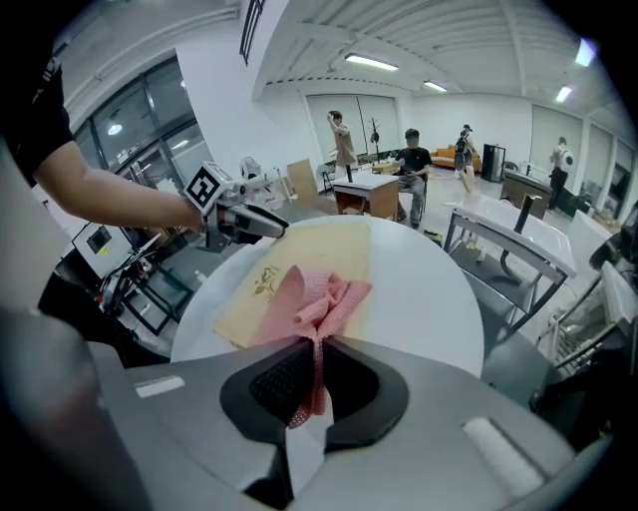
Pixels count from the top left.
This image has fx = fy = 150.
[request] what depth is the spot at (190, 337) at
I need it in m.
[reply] 0.203 m
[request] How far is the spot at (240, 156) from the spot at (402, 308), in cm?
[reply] 390.0 cm
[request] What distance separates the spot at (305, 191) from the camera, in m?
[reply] 3.758 m
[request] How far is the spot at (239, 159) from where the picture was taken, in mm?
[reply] 2727 mm
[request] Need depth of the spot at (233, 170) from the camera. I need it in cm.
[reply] 277.7 cm
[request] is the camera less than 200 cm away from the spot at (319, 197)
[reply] no
